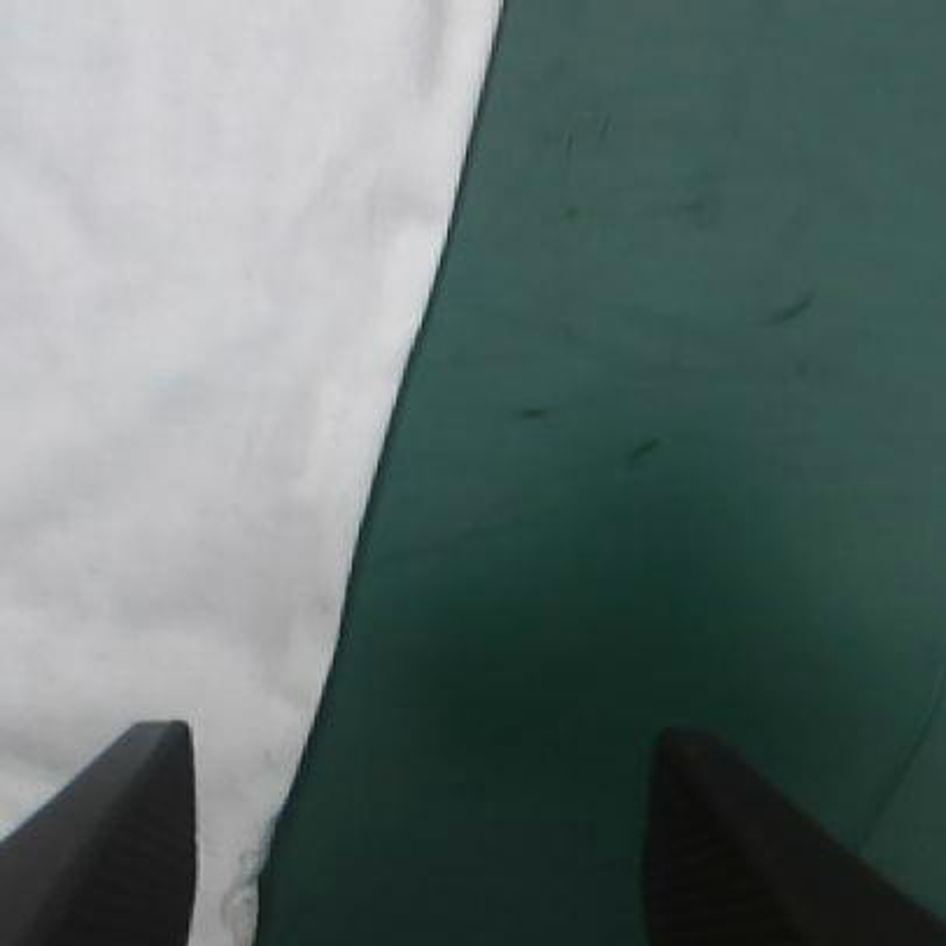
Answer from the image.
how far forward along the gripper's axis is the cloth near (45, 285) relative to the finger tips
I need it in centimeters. 10.4 cm
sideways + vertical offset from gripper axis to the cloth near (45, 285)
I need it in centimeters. left by 6.6 cm; up by 3.7 cm
